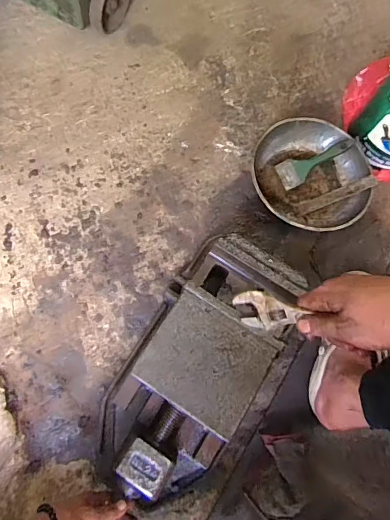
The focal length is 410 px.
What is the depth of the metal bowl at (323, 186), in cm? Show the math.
Endpoints: (251, 177), (374, 177)
True size ≈ 25.4 cm
Apparent size = 374 - 251 = 123 px
Depth = focal length × true size / apparent size = 410 × 25.4 / 123 = 84.7 cm
